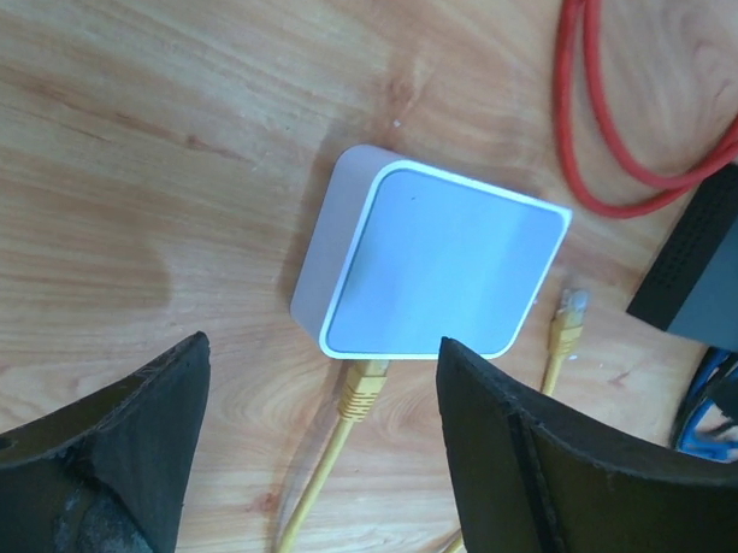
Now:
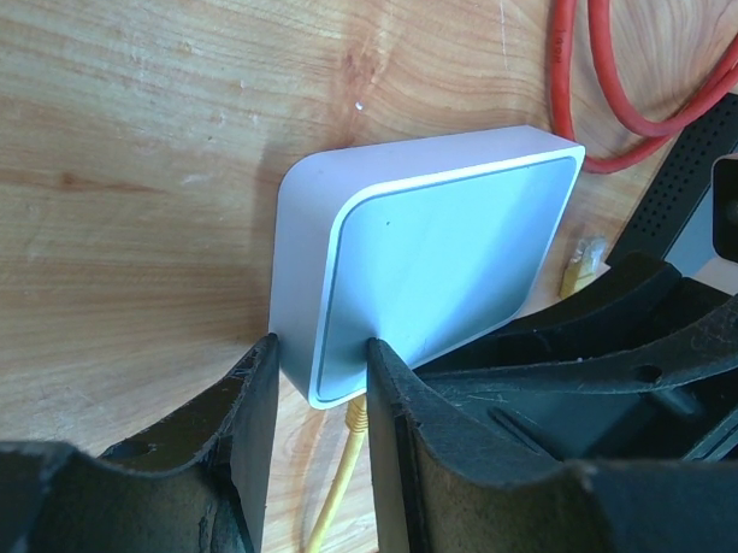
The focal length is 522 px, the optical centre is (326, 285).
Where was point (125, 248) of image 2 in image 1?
[219, 199]
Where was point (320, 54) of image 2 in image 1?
[370, 80]
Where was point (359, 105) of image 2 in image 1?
[397, 122]
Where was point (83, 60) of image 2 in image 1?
[215, 62]
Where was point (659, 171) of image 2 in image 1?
[674, 229]
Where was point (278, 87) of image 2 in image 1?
[339, 99]
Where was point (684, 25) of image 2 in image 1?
[682, 99]
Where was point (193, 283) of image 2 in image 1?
[261, 239]
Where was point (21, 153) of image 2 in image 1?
[167, 117]
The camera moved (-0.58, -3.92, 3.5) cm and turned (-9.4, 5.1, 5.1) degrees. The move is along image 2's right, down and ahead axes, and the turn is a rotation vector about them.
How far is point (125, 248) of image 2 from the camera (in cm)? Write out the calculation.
Same point in image 1: (219, 199)
Lens distortion: small
With the camera's turn undone = (219, 199) rotated by (9.4, -5.1, -5.1) degrees = (152, 117)
Shift in y = 117 - 248 = -131 px
Pixels from centre = 117 - 285 = -168 px
Depth = (focal length * move down - pixels from centre * move ahead) / shift = (522 * (-3.92) - (-168) * 3.5) / (-131) = (-2046.24 - (-588)) / (-131) = -1458.24 / (-131) = 11.1 cm
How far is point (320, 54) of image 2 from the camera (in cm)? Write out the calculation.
Same point in image 1: (370, 80)
Lens distortion: small
With the camera's turn undone = (370, 80) rotated by (9.4, -5.1, -5.1) degrees = (301, -27)
Shift in y = -27 - 54 = -81 px
Pixels from centre = -27 - 285 = -312 px
Depth = (focal length * move down - pixels from centre * move ahead) / shift = (522 * (-3.92) - (-312) * 3.5) / (-81) = (-2046.24 - (-1092)) / (-81) = -954.24 / (-81) = 11.8 cm
